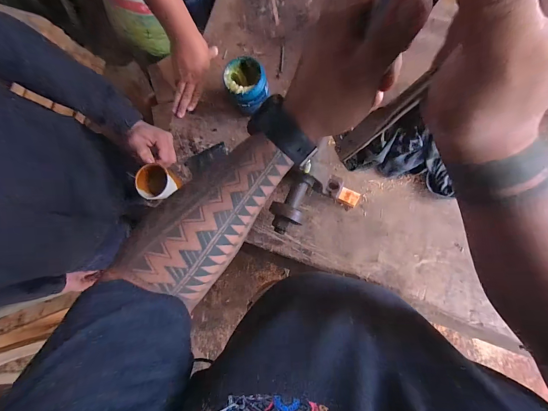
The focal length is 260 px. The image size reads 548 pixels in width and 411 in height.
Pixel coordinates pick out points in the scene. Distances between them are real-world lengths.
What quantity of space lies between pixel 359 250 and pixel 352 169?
183 mm

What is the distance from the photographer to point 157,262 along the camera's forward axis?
24.0 centimetres

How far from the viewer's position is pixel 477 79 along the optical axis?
0.123 m

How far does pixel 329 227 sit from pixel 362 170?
5.73 inches

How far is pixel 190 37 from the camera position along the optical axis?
21.36 inches

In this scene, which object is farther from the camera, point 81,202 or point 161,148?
point 161,148

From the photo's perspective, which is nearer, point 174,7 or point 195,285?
point 195,285

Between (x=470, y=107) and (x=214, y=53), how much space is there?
66.2 centimetres

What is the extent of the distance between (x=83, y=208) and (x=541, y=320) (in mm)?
686

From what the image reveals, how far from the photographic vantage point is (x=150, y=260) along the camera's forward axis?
0.784 feet

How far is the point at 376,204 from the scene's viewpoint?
57.4 centimetres

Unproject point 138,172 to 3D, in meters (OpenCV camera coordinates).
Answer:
(-0.286, -0.069, 0.548)

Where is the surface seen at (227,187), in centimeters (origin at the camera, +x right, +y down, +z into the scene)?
(-4.4, -1.7, 24.7)

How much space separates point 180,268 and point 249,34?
0.640m

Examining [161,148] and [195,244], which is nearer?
[195,244]

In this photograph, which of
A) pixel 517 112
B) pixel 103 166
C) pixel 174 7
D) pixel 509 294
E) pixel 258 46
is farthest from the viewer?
pixel 258 46

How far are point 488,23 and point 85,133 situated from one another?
2.181ft

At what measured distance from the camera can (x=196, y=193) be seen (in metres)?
0.251

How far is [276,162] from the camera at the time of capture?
24.5 cm

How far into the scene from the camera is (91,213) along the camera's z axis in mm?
537

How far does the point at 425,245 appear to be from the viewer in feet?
1.797

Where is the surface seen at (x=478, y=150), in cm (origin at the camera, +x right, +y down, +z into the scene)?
(12.6, -3.4, 15.9)

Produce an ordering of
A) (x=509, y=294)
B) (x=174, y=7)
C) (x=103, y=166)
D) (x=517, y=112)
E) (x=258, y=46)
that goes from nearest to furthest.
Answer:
(x=517, y=112) < (x=509, y=294) < (x=174, y=7) < (x=103, y=166) < (x=258, y=46)
